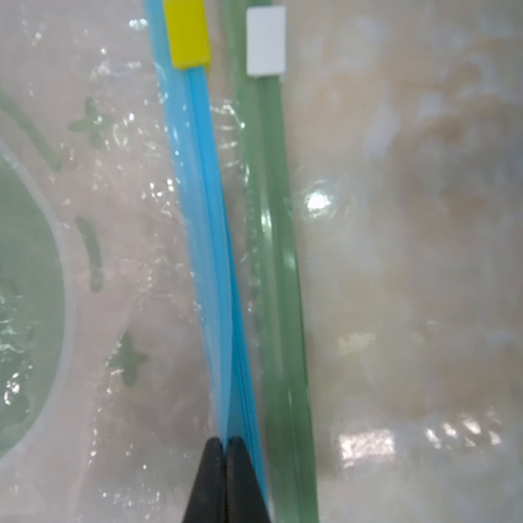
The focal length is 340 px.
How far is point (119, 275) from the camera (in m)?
0.10
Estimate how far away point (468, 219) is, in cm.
8.8
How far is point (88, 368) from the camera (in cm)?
9.8
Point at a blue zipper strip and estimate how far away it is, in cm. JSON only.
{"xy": [222, 352], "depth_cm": 9.3}
